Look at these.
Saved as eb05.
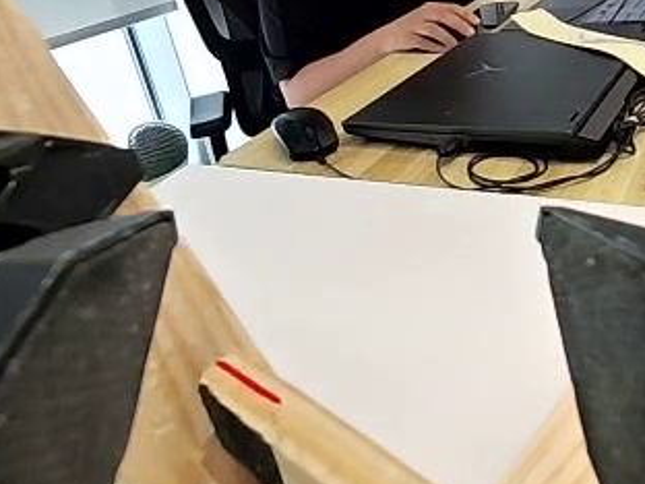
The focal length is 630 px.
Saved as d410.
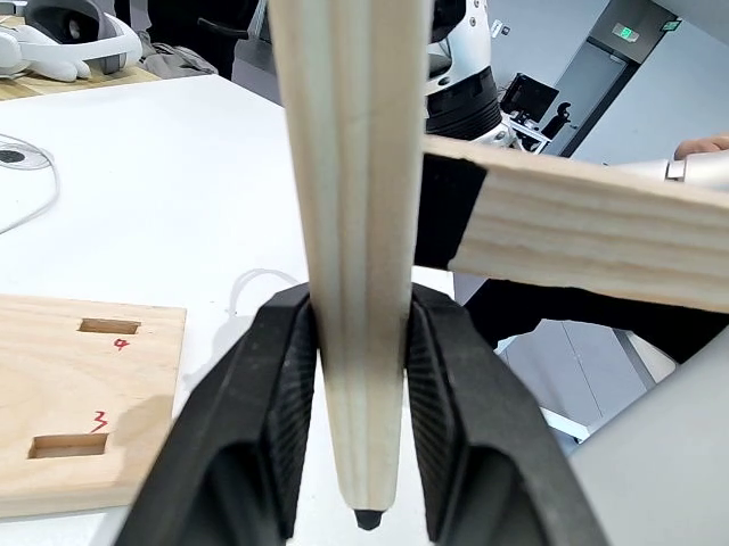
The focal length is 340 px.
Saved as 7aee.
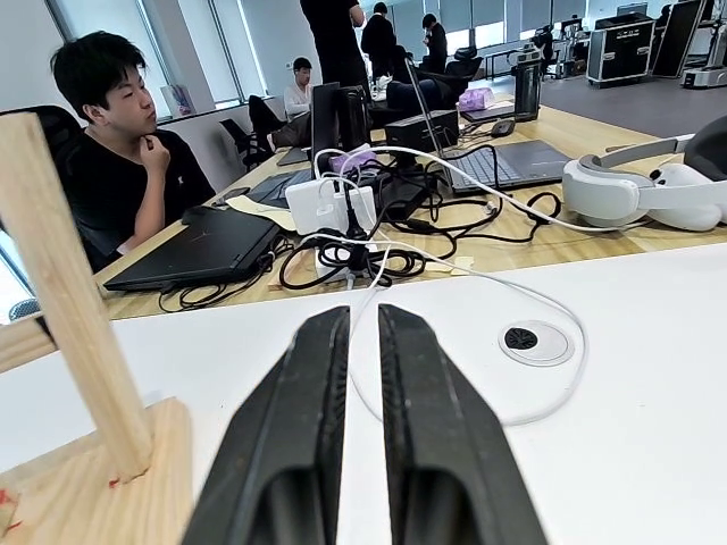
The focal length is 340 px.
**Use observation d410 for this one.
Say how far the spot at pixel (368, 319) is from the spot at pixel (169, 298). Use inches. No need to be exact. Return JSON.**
{"result_in": 13}

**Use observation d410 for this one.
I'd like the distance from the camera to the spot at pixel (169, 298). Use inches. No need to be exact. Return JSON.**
{"result_in": 13}

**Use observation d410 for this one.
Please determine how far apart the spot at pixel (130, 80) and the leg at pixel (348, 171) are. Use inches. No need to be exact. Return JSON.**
{"result_in": 35}

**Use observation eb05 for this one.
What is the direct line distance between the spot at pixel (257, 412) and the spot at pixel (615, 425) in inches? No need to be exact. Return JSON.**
{"result_in": 3}

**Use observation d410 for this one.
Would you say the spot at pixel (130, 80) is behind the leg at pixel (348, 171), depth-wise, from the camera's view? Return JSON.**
{"result": true}

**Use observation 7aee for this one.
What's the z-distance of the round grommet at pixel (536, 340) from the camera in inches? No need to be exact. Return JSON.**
{"result_in": 12}

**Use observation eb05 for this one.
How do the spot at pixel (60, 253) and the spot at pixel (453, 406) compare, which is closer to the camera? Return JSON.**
{"result": "spot at pixel (60, 253)"}

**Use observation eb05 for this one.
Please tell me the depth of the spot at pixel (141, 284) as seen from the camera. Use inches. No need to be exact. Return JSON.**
{"result_in": 4}

